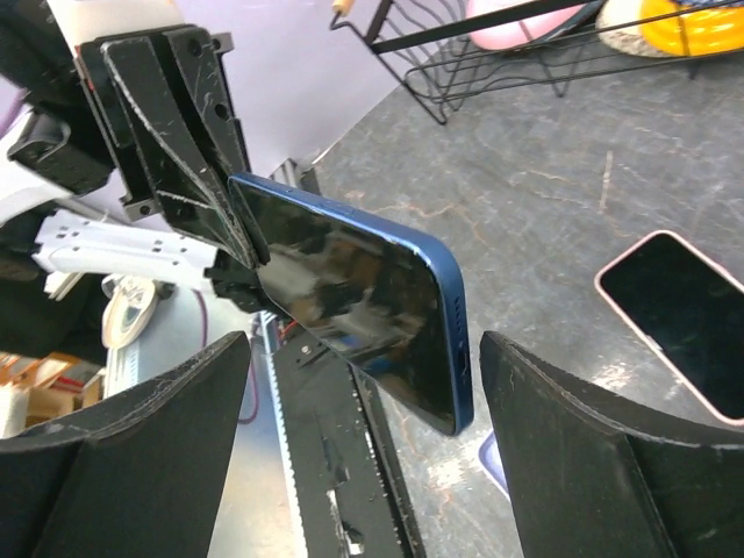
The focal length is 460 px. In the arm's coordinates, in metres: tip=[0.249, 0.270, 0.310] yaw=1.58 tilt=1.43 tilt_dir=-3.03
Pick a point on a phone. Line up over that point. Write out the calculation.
Phone: pixel (373, 285)
Spot straight below the gripper: (379, 351)
Gap right in the image ≈ 0.012 m
Gap up in the image ≈ 0.012 m
Image right, in the arm's axes = (cos(yaw), sin(yaw)) = (cos(1.58), sin(1.58)) = (-0.009, 1.000)
Image up, in the arm's axes = (-sin(yaw), cos(yaw)) = (-1.000, -0.009)
Move = gap right · image right + gap up · image up = 0.012 · (-0.009, 1.000) + 0.012 · (-1.000, -0.009) = (-0.012, 0.012) m
Target = tip + move = (0.249, 0.270) + (-0.012, 0.012) = (0.237, 0.282) m
Length of the move = √((-0.012)² + 0.012²) = 0.017 m
Lined up before the move (within 0.02 m)? 0.017 < 0.02, so yes
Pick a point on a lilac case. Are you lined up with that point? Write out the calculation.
Lilac case: pixel (489, 456)
Spot straight below the gripper: (379, 351)
Gap right in the image ≈ -0.082 m (as if seen from straight overhead; perspective puts the point's pixel right of the landing spot)
Gap up in the image ≈ 0.012 m (as if seen from straight overhead; perspective puts the point's pixel below the landing spot)
Image right, in the arm's axes = (cos(yaw), sin(yaw)) = (cos(1.58), sin(1.58)) = (-0.009, 1.000)
Image up, in the arm's axes = (-sin(yaw), cos(yaw)) = (-1.000, -0.009)
Move = gap right · image right + gap up · image up = -0.082 · (-0.009, 1.000) + 0.012 · (-1.000, -0.009) = (-0.011, -0.082) m
Target = tip + move = (0.249, 0.270) + (-0.011, -0.082) = (0.238, 0.188) m
Length of the move = √((-0.011)² + (-0.082)²) = 0.083 m
Lined up (within 0.02 m)? 0.083 ≥ 0.02, so no
